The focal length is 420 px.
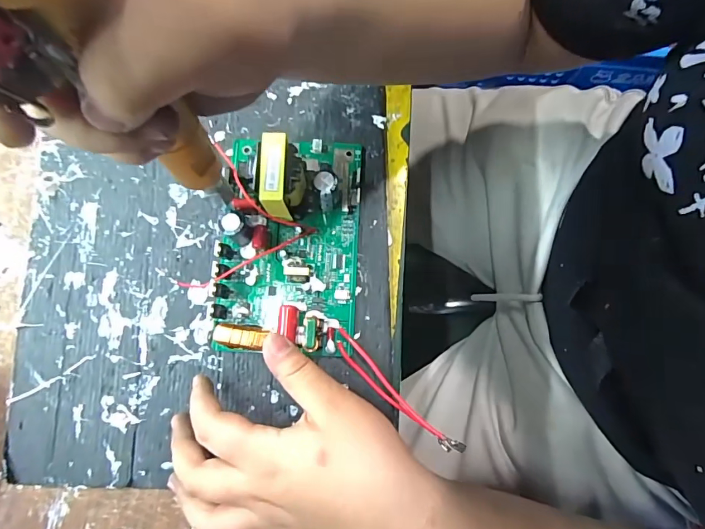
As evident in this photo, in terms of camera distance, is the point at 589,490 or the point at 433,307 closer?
the point at 589,490

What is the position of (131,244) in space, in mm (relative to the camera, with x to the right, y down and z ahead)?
(-157, -14, 300)

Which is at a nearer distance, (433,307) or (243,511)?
(243,511)

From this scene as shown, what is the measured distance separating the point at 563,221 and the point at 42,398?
0.445m

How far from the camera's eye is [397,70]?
0.243 meters

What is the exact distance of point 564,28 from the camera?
0.255 metres

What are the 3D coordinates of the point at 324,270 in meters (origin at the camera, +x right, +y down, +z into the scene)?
(-0.019, 0.004, 0.291)

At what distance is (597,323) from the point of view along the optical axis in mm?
342

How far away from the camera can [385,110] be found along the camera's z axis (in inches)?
12.38

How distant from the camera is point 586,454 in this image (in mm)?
372

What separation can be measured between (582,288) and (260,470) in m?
0.269

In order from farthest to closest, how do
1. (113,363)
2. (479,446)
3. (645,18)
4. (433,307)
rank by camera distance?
(433,307)
(479,446)
(113,363)
(645,18)

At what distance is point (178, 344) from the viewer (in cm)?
28.4

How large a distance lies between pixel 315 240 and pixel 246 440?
0.443 ft

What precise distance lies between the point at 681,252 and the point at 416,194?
1.032 ft

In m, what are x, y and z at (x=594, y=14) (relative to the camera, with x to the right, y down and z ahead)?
(0.136, -0.141, 0.238)

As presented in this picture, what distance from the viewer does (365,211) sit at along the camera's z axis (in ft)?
0.987

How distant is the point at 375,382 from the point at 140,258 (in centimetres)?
18.6

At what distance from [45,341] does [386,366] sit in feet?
0.762

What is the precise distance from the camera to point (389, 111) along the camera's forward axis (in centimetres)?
31.8

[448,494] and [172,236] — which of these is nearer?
[448,494]

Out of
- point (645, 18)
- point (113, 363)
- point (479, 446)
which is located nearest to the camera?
point (645, 18)

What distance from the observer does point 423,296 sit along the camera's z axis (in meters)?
1.028
